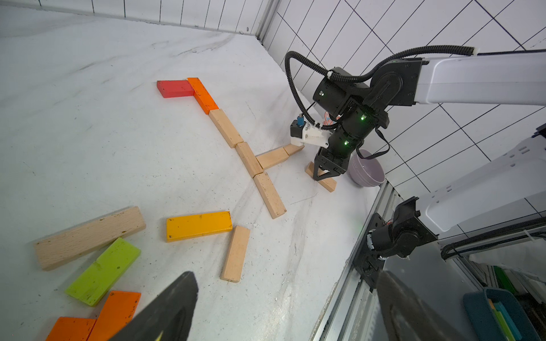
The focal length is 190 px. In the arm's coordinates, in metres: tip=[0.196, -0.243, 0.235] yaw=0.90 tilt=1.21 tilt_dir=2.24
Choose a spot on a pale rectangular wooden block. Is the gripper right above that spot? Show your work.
Pale rectangular wooden block: at (232, 271)
Going straight down, the gripper lands at: (192, 313)
Gap right in the picture ≈ 0.039 m
Gap up in the picture ≈ 0.047 m
Picture right, in the arm's axes = (cos(yaw), sin(yaw)) = (cos(0.90), sin(0.90)) = (0.622, 0.783)
Picture up, in the arm's axes = (-sin(yaw), cos(yaw)) = (-0.783, 0.622)
Move = gap right * picture right + gap up * picture up = 0.039 * (0.622, 0.783) + 0.047 * (-0.783, 0.622) = (-0.013, 0.060) m
New position = tip + move = (0.196, -0.243) + (-0.013, 0.060) = (0.183, -0.183) m
Length of the move = sqrt((-0.013)^2 + 0.060^2) = 0.061 m
Lined up (within 0.02 m)? 0.061 >= 0.02, so no
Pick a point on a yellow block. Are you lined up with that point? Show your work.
Yellow block: at (190, 226)
Going straight down, the gripper lands at: (192, 313)
Gap right in the picture ≈ -0.032 m
Gap up in the picture ≈ 0.095 m
Picture right, in the arm's axes = (cos(yaw), sin(yaw)) = (cos(0.90), sin(0.90)) = (0.622, 0.783)
Picture up, in the arm's axes = (-sin(yaw), cos(yaw)) = (-0.783, 0.622)
Move = gap right * picture right + gap up * picture up = -0.032 * (0.622, 0.783) + 0.095 * (-0.783, 0.622) = (-0.094, 0.034) m
New position = tip + move = (0.196, -0.243) + (-0.094, 0.034) = (0.102, -0.209) m
Length of the move = sqrt((-0.094)^2 + 0.034^2) = 0.100 m
Lined up (within 0.02 m)? 0.100 >= 0.02, so no
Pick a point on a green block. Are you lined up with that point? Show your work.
Green block: at (93, 283)
Going straight down, the gripper lands at: (192, 313)
Gap right in the picture ≈ -0.108 m
Gap up in the picture ≈ 0.022 m
Picture right, in the arm's axes = (cos(yaw), sin(yaw)) = (cos(0.90), sin(0.90)) = (0.622, 0.783)
Picture up, in the arm's axes = (-sin(yaw), cos(yaw)) = (-0.783, 0.622)
Move = gap right * picture right + gap up * picture up = -0.108 * (0.622, 0.783) + 0.022 * (-0.783, 0.622) = (-0.084, -0.071) m
New position = tip + move = (0.196, -0.243) + (-0.084, -0.071) = (0.112, -0.314) m
Length of the move = sqrt((-0.084)^2 + (-0.071)^2) = 0.110 m
Lined up (within 0.02 m)? 0.110 >= 0.02, so no
